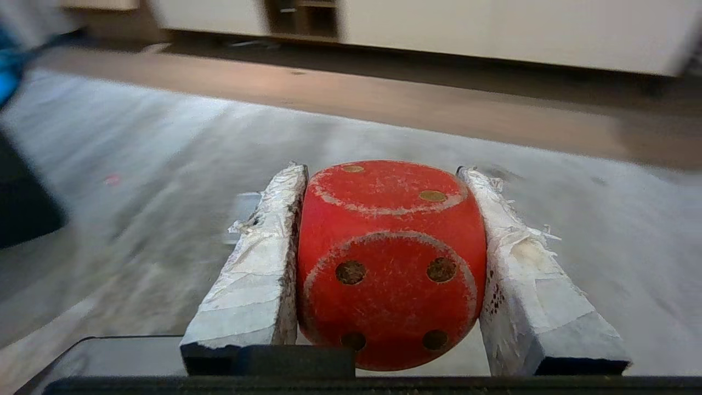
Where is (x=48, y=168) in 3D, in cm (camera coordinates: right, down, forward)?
(-106.8, -11.0, 123.6)

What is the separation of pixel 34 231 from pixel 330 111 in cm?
99.6

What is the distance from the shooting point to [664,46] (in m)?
1.132

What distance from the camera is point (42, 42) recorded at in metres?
1.820

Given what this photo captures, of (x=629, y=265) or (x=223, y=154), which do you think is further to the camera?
(x=223, y=154)

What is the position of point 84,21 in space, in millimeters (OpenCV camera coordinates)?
(-1467, -979, 1923)

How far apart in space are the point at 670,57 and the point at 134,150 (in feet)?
6.119

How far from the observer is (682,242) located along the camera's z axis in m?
0.866

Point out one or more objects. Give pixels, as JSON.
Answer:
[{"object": "red die", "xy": [391, 264]}]

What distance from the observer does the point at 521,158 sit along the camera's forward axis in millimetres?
1106

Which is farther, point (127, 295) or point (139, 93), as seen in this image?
point (139, 93)

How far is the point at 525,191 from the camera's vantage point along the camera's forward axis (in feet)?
3.320

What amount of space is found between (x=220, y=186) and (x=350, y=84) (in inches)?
28.07

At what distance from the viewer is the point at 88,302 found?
0.867 m

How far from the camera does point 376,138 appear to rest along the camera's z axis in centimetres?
121.9

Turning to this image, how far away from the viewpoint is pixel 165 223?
40.27 inches

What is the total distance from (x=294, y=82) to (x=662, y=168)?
1.337 metres
